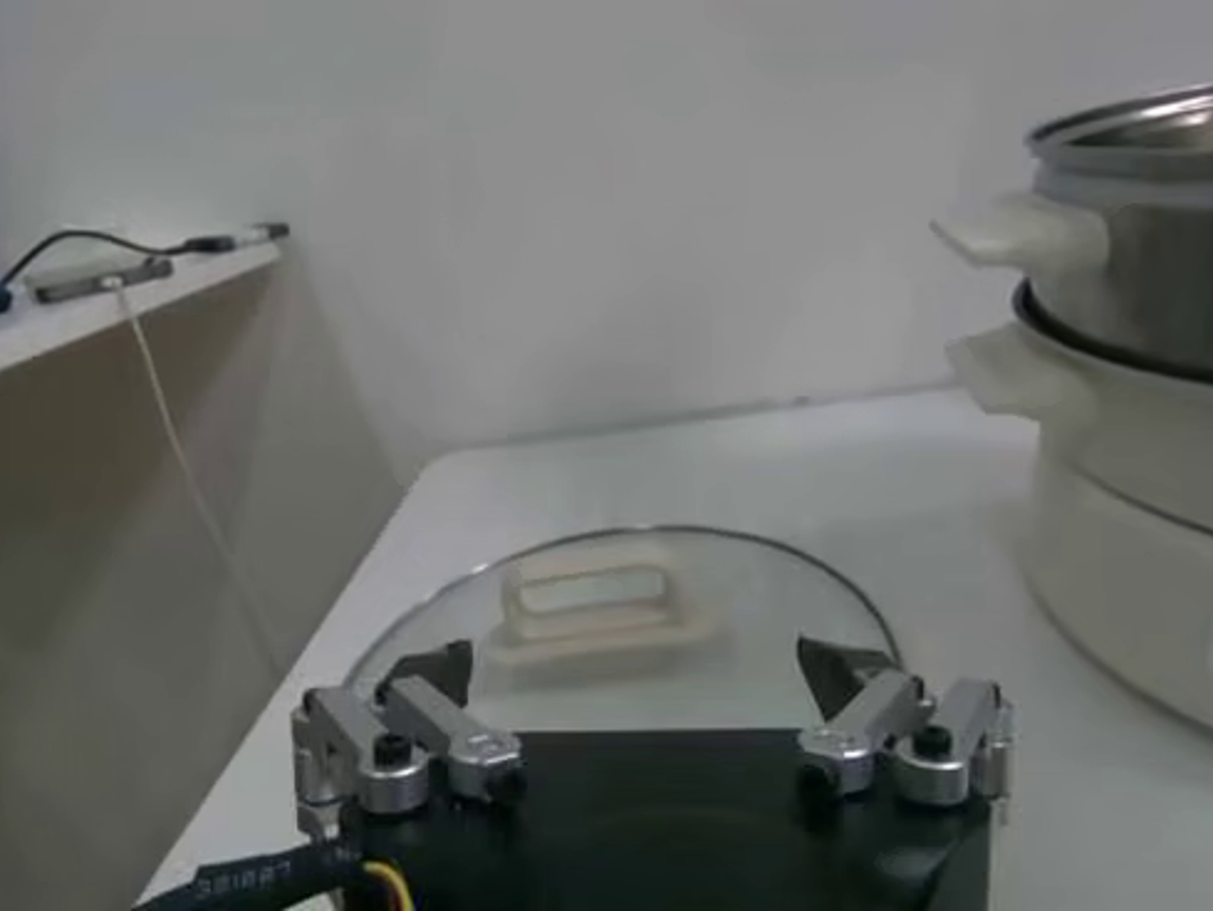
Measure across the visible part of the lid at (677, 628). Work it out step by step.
Actual span ≈ 27.7 cm
Edges: (392, 628), (887, 628)
Span in pixels = 887 - 392 = 495 px
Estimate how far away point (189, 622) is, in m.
0.868
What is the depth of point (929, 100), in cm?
60.0
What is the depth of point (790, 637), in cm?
41.3
